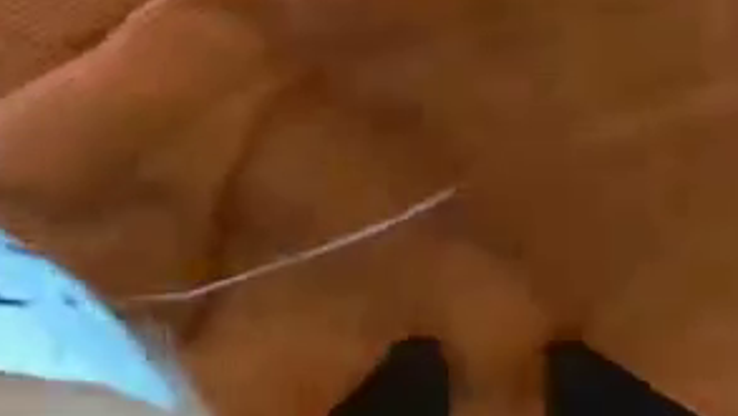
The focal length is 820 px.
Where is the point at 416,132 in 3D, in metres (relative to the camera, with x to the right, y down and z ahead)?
(0.006, -0.009, 0.095)

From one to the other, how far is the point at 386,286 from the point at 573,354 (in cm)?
2.5

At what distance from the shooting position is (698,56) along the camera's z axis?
0.088 metres

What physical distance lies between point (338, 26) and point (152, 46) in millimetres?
20

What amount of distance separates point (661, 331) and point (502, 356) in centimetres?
2.1

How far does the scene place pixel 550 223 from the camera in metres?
0.099

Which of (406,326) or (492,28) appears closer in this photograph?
(492,28)

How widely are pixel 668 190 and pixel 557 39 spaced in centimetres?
2.3

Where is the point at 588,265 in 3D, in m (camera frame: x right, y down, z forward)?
(0.028, 0.007, 0.101)

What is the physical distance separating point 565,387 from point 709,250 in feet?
0.081

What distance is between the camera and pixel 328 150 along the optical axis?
0.098 metres

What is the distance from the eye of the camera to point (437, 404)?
0.315ft

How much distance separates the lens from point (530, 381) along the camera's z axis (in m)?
0.111

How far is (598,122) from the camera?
0.302 ft

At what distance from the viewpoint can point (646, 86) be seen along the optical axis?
0.090 metres

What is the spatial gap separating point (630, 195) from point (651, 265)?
10 millimetres

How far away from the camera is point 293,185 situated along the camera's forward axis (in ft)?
0.331

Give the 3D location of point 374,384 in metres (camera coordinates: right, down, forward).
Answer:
(0.001, 0.019, 0.089)

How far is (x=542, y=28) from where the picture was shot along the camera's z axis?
0.087m
